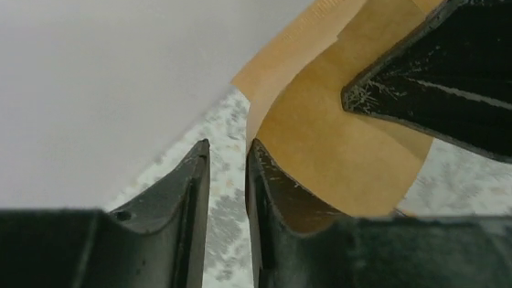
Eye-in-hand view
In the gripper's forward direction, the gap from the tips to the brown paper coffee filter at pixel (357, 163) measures 14 mm.
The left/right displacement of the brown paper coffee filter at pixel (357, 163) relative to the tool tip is 68 mm right.
